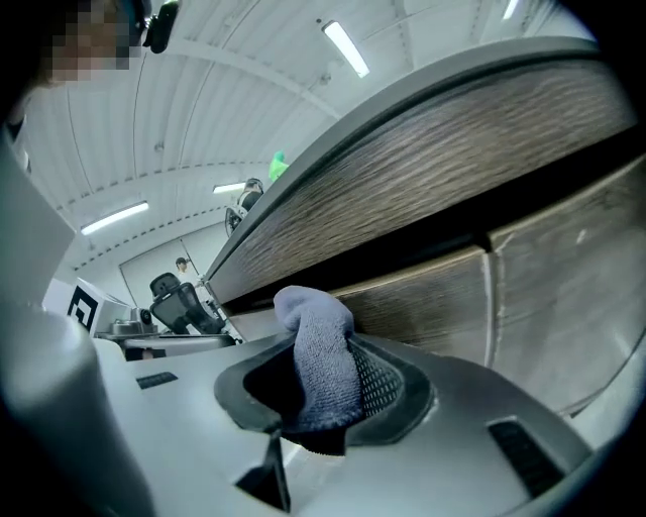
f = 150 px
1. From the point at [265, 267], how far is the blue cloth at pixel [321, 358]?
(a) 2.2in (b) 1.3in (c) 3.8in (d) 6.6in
(c)
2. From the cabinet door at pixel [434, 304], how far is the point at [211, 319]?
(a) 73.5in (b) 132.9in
(a)
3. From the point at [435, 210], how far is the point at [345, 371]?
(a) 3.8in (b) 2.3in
(a)
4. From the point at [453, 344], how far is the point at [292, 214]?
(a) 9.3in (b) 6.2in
(b)
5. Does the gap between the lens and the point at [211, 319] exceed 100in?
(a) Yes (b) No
(b)
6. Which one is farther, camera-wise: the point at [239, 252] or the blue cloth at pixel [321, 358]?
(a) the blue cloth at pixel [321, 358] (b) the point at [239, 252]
(b)
